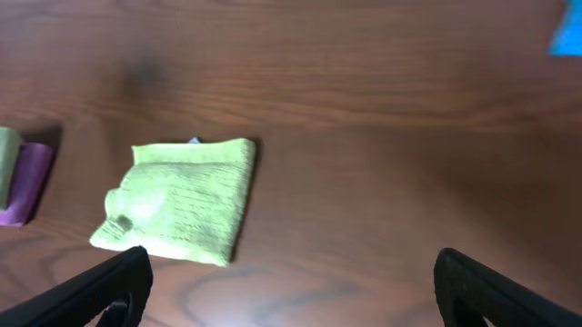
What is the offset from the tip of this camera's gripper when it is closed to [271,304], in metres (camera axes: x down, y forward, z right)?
(0.117, 0.217, -0.018)

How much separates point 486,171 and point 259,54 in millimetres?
326

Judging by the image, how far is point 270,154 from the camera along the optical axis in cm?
37.3

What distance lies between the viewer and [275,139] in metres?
0.379

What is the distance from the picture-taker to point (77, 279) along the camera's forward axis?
0.234 ft

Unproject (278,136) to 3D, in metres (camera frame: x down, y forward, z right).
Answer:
(-0.033, 0.380, -0.012)

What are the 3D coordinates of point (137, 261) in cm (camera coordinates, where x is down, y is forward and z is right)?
(2.9, 8.7, -4.5)

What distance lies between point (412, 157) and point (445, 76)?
4.47 inches

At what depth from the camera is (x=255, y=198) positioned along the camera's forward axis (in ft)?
1.172

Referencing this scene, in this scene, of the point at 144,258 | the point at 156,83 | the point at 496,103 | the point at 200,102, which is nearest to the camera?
the point at 144,258

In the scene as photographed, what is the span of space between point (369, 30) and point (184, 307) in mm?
422

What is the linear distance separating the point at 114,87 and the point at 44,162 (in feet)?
0.499

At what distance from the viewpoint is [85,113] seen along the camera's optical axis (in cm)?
47.3

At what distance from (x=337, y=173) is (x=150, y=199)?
0.221 m

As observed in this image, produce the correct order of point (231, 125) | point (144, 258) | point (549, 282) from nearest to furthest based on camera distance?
point (144, 258)
point (549, 282)
point (231, 125)

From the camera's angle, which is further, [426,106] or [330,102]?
[330,102]

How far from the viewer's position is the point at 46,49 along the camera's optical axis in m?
0.556

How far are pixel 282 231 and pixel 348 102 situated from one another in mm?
179

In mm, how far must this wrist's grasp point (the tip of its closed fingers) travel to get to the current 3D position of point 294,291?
239

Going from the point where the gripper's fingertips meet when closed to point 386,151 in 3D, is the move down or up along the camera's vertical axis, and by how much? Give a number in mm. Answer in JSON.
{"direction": "up", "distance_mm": 47}

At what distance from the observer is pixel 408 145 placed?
13.27 inches

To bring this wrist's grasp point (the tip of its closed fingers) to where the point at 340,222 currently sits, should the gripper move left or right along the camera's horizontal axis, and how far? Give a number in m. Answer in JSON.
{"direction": "right", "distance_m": 0.058}

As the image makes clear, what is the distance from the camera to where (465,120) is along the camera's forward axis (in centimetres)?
33.2

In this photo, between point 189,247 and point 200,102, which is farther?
point 200,102

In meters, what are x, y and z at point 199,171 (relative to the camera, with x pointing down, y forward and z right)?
(0.011, 0.351, -0.106)

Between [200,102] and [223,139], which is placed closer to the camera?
[223,139]

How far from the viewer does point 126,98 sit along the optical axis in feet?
1.521
